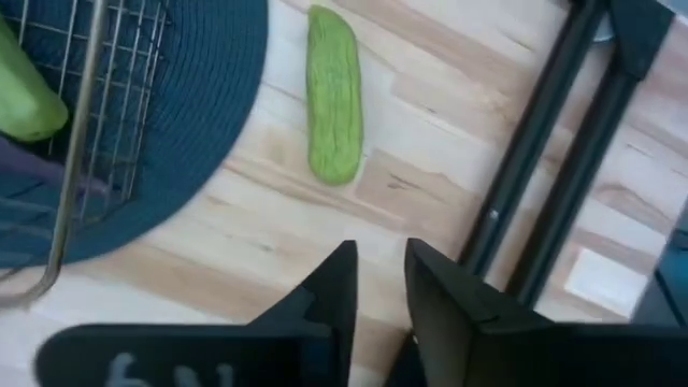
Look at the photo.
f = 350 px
If I poke the purple eggplant on its left side, will it slide toward the centre of the photo? Yes.
Would you need to subtract from the purple eggplant's x-coordinate to reach the centre's x? No.
